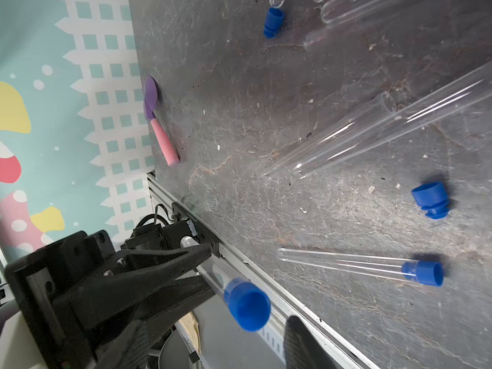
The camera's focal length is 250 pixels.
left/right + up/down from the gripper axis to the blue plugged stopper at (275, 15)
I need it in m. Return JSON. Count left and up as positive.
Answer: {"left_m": -0.054, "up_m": 0.128}
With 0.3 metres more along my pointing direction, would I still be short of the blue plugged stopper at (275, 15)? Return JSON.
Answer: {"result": false}
